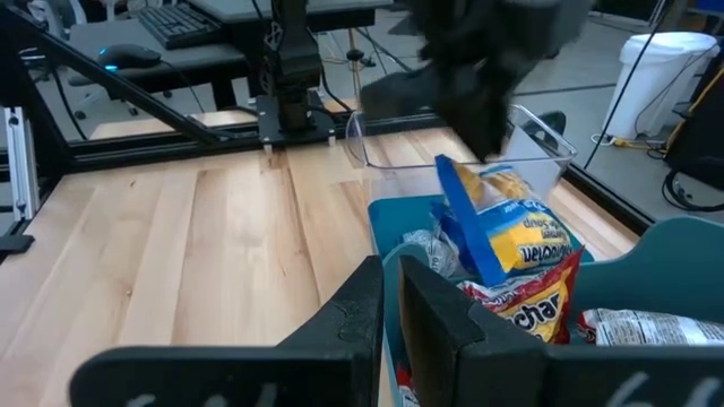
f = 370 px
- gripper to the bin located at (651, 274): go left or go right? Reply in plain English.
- From the hand's current position, the bin located at (651, 274) is to the right.
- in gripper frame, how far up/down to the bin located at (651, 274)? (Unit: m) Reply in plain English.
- The up/down move of the end effector in its own frame that lines it up with the bin located at (651, 274) is 0.100 metres down.
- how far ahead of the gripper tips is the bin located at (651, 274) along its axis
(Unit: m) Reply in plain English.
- Projected onto the approach axis, the distance from the fingertips to the bin located at (651, 274) comes to 0.161 metres.
